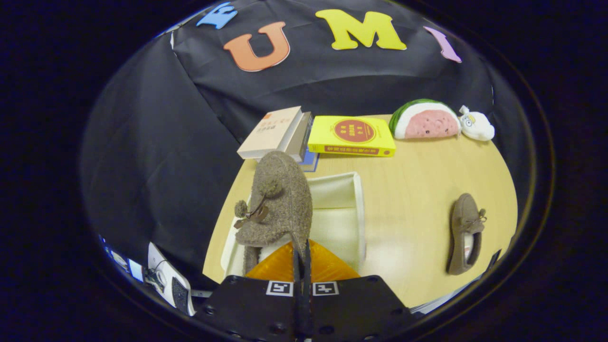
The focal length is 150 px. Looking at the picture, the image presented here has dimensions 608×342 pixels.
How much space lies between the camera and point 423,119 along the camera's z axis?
350 mm

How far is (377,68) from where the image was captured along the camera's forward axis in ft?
1.518

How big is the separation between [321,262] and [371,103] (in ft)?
2.521

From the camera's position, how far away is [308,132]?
51.9 cm

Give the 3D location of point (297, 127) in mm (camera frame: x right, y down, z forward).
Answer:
(-40, -184, 514)

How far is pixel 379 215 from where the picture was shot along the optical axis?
0.311 metres

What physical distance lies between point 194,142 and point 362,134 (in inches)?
32.37

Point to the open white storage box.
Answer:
(359, 209)

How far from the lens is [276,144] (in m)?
0.409

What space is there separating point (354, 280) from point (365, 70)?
76.7 cm

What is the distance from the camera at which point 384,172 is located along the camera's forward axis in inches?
15.21

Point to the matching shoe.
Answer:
(465, 232)

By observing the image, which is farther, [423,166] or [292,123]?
[292,123]

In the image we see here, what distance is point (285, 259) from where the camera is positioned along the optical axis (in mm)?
103

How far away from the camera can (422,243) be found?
225 mm

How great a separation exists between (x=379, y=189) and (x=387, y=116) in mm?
431

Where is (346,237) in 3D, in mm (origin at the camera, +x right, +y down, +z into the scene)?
(80, 155, 288)

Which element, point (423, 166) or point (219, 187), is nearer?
point (423, 166)
